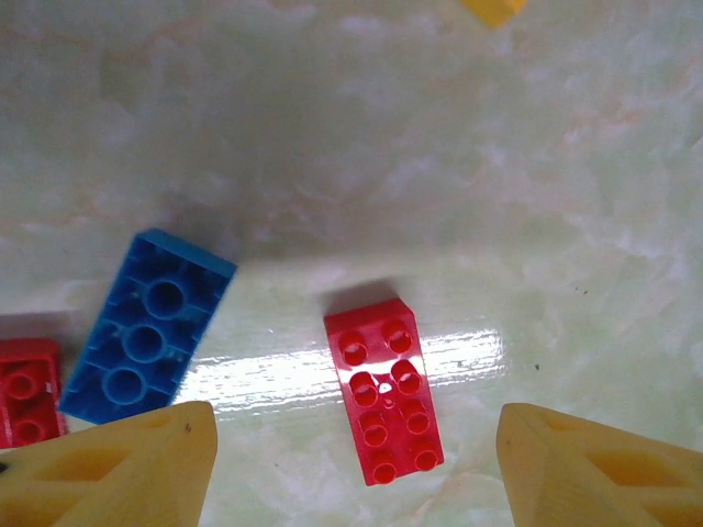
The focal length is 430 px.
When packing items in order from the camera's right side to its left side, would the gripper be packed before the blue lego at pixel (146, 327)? yes
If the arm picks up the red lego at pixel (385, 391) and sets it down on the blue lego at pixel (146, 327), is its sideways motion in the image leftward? yes
